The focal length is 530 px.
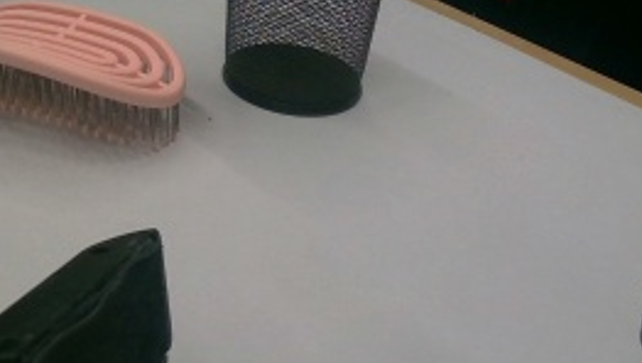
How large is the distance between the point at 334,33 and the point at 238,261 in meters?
0.136

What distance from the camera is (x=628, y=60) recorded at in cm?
151.2

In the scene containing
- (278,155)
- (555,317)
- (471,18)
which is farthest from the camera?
(471,18)

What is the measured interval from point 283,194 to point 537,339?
4.80 inches

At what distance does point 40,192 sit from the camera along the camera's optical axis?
0.720 ft

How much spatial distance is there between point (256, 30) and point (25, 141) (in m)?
0.119

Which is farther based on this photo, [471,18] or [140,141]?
[471,18]

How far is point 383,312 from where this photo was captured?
0.631ft

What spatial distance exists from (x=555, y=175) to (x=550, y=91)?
0.400 ft

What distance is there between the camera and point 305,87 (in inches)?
11.50

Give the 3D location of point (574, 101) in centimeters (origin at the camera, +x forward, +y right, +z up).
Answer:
(38.0, 18.6, 5.8)

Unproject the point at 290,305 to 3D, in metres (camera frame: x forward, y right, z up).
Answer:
(0.189, -0.011, -0.044)

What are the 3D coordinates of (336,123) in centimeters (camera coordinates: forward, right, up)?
(29.8, 0.9, 3.2)

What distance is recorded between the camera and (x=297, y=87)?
29.2 cm

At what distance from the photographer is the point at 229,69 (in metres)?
0.309

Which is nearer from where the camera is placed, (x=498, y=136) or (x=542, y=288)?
(x=542, y=288)

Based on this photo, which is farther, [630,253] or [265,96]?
[265,96]

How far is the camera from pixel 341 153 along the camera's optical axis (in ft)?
0.901

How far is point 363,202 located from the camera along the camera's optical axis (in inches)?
9.62

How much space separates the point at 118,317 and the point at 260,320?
0.113 m

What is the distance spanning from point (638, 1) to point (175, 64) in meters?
1.616

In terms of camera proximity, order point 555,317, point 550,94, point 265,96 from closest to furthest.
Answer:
point 555,317, point 265,96, point 550,94

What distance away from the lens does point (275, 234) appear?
21.9cm
